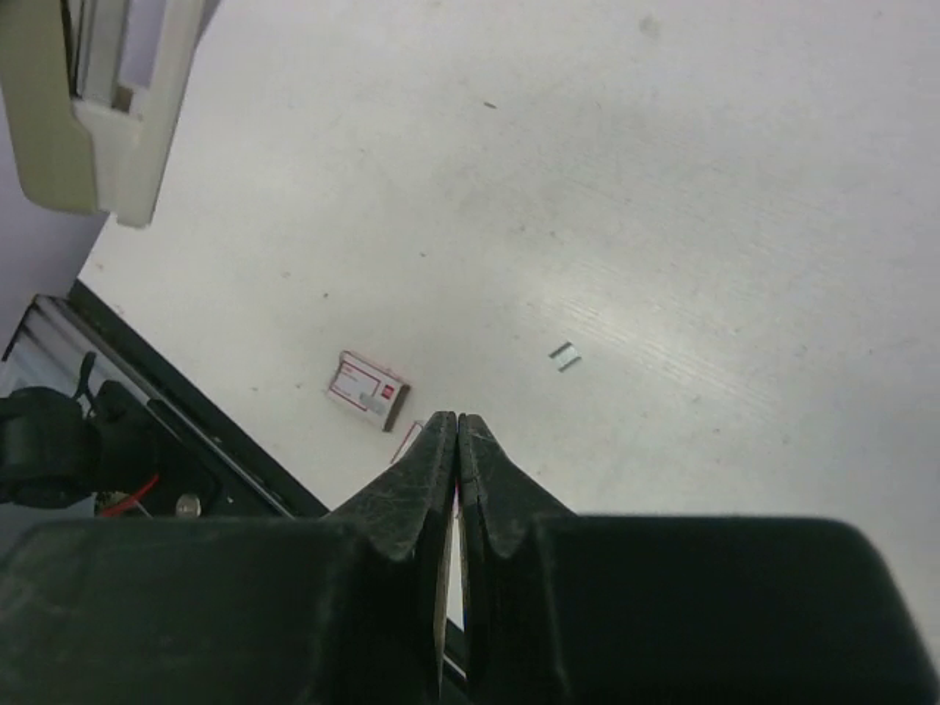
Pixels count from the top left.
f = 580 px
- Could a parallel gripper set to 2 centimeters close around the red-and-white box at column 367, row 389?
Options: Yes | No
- No
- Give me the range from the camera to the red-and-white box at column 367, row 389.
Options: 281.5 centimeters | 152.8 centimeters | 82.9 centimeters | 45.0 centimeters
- 45.0 centimeters
